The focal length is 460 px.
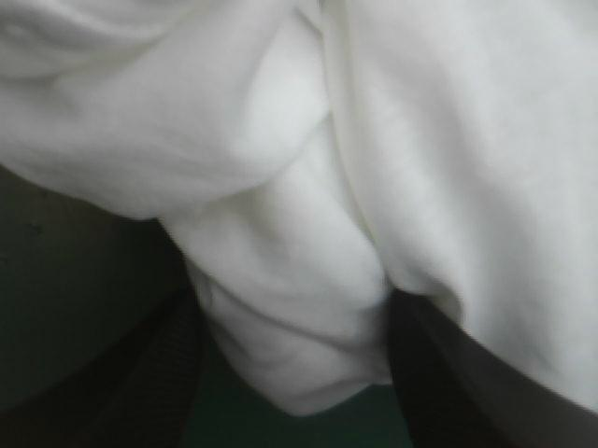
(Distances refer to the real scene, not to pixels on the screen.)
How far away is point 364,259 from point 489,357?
0.105 ft

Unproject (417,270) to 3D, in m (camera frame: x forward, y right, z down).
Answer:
(0.105, 0.028, 0.016)

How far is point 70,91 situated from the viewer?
8.8 centimetres

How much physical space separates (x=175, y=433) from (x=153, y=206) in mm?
48

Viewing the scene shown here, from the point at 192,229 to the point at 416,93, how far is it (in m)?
0.057

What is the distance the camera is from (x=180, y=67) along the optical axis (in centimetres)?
8.6

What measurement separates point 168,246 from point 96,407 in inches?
2.67

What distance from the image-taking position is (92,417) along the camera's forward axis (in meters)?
0.065

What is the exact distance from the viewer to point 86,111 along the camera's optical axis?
0.286ft

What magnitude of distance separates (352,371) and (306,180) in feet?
0.185

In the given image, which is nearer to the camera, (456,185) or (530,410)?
(530,410)

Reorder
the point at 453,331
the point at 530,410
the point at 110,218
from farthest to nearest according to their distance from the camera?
1. the point at 110,218
2. the point at 453,331
3. the point at 530,410

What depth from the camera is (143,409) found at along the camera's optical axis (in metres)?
0.079

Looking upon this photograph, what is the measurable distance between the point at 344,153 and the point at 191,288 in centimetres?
5.1

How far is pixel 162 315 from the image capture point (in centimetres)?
10.1

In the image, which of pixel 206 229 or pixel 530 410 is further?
pixel 206 229

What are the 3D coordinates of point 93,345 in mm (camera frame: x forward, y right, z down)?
(139, -60, 43)

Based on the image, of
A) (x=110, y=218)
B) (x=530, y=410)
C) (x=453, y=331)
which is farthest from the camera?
(x=110, y=218)

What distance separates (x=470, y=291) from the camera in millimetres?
106

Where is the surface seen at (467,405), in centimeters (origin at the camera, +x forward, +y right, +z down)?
(7.3, 2.7, 3.2)

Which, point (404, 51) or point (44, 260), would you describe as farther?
point (44, 260)

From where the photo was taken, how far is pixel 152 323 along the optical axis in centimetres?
9.7

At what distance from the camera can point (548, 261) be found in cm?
10.2
